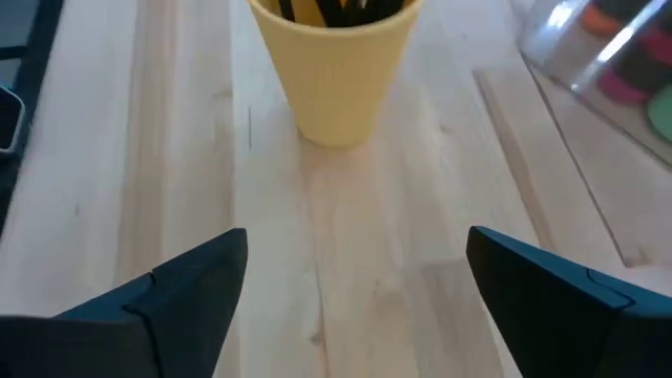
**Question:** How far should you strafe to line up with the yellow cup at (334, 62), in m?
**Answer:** Probably 0.011 m left.

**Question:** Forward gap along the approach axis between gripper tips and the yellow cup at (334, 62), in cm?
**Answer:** 5.7 cm in the pointing direction.

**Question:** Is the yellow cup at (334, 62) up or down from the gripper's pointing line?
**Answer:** It's up.

